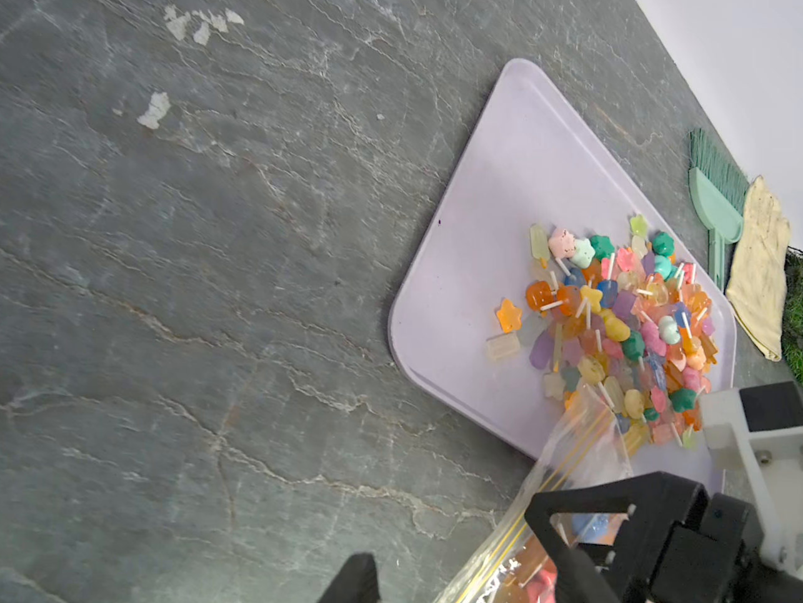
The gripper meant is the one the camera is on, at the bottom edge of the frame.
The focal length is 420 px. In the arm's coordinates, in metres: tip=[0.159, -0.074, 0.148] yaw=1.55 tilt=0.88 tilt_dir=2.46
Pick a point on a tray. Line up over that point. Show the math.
Tray: at (500, 182)
Spot straight below the gripper: (285, 494)
Error right in the picture ≈ 0.138 m
Error up in the picture ≈ 0.196 m
Picture right, in the arm's axes = (cos(yaw), sin(yaw)) = (cos(1.55), sin(1.55)) = (0.021, 1.000)
Picture up, in the arm's axes = (-sin(yaw), cos(yaw)) = (-1.000, 0.021)
Move = error right * picture right + error up * picture up = 0.138 * (0.021, 1.000) + 0.196 * (-1.000, 0.021) = (-0.193, 0.142) m
Target = tip + move = (0.159, -0.074) + (-0.193, 0.142) = (-0.034, 0.068) m
Length of the move = sqrt((-0.193)^2 + 0.142^2) = 0.240 m
Lined up to begin with (within 0.02 m)? 0.240 >= 0.02, so no
